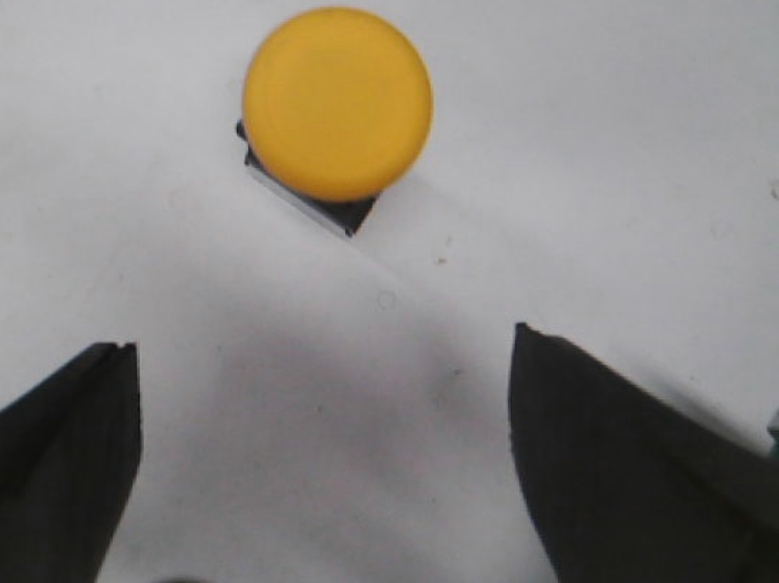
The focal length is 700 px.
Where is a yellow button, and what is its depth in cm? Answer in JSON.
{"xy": [337, 90], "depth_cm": 14.0}
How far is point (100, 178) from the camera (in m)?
0.21
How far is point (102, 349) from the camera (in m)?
0.11
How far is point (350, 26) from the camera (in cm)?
14.2
